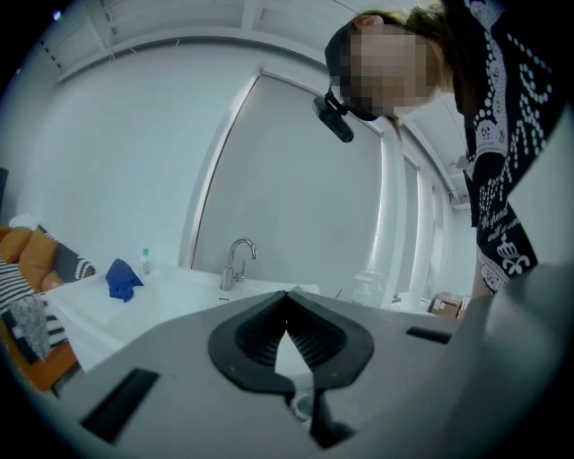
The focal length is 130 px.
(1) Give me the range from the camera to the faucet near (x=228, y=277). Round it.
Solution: ~57 cm.
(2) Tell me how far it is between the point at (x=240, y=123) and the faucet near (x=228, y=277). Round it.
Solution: ~104 cm.
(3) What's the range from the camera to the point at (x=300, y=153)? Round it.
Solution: ~97 cm.
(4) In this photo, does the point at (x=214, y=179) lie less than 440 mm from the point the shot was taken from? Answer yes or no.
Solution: No.
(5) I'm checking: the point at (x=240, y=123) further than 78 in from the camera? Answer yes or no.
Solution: No.
